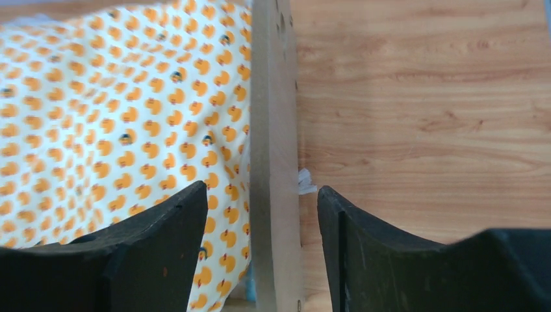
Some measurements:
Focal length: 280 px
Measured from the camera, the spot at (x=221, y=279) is 24.6 cm away.
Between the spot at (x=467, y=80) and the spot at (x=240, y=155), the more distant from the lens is the spot at (x=467, y=80).
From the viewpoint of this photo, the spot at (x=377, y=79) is 43.2 cm away.
